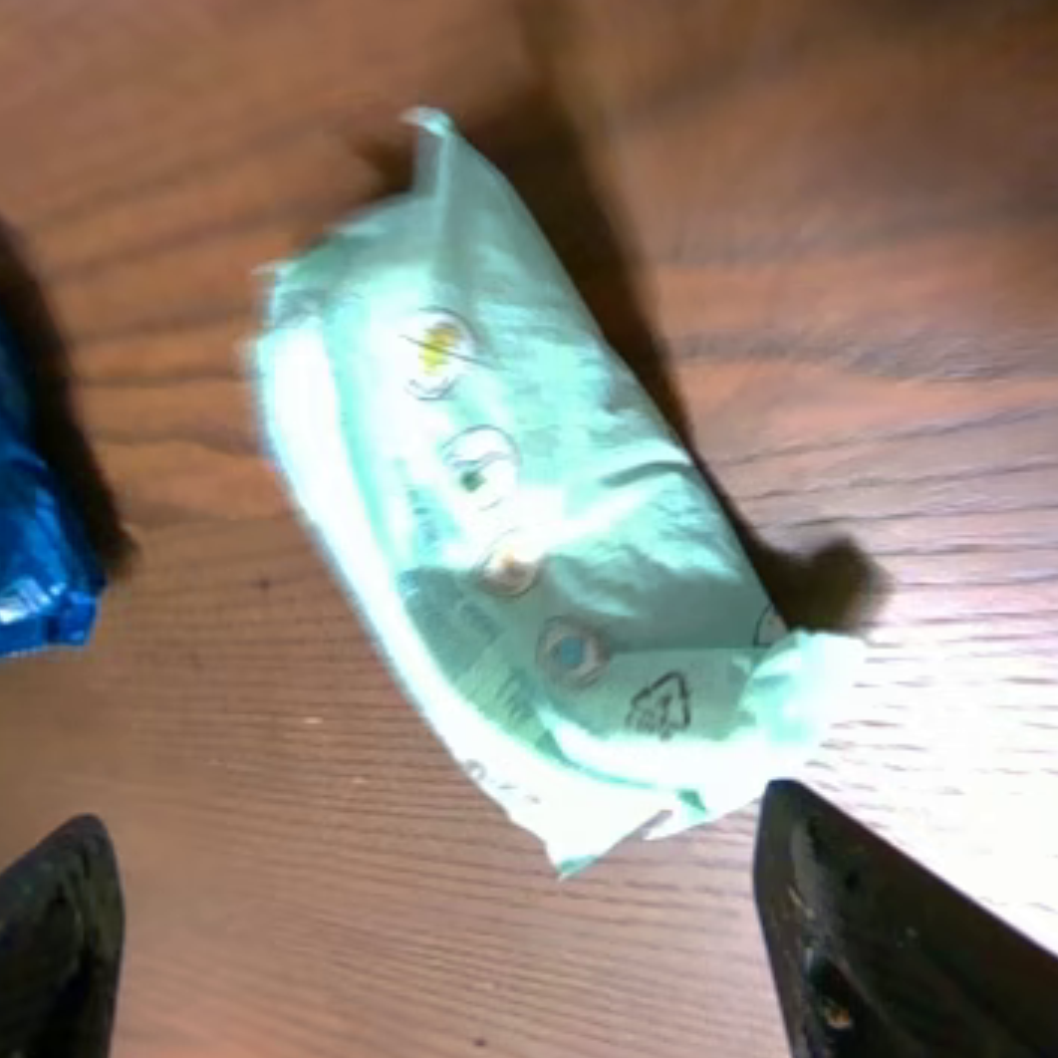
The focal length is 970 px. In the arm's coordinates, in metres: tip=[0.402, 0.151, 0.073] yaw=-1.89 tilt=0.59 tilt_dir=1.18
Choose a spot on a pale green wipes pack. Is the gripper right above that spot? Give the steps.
Pale green wipes pack: pixel (620, 694)
Going straight down, the gripper lands at: (664, 610)
Gap right in the picture: about -0.002 m
Gap up in the picture: about -0.010 m
Picture right, in the arm's axes = (cos(yaw), sin(yaw)) = (cos(-1.89), sin(-1.89)) = (-0.314, -0.949)
Picture up, in the arm's axes = (-sin(yaw), cos(yaw)) = (0.949, -0.314)
Move = gap right * picture right + gap up * picture up = -0.002 * (-0.314, -0.949) + (-0.010) * (0.949, -0.314) = (-0.009, 0.005) m
Target = tip + move = (0.402, 0.151) + (-0.009, 0.005) = (0.393, 0.156) m
Distance to move = sqrt((-0.009)^2 + 0.005^2) = 0.010 m
Lined up (within 0.02 m)? 0.010 < 0.02, so yes
